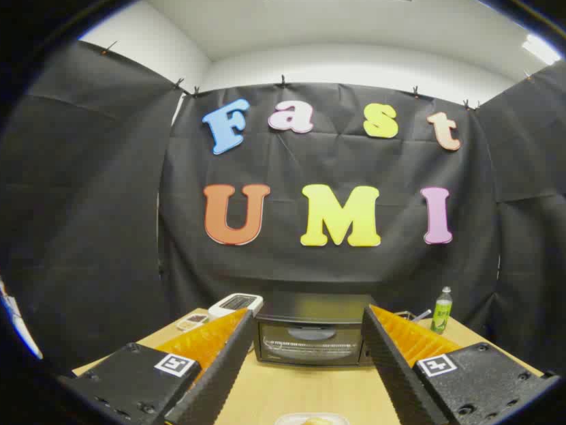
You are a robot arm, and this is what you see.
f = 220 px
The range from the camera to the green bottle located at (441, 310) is 51.4 cm.
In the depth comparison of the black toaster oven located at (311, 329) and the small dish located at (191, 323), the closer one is the black toaster oven.
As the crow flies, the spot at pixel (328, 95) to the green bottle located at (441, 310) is 130.1 cm.
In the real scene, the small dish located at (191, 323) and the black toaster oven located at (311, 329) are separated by 48.4 cm, point to point.
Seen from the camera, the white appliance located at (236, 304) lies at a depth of 62.5 cm.
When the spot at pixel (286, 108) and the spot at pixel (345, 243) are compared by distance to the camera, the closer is the spot at pixel (345, 243).
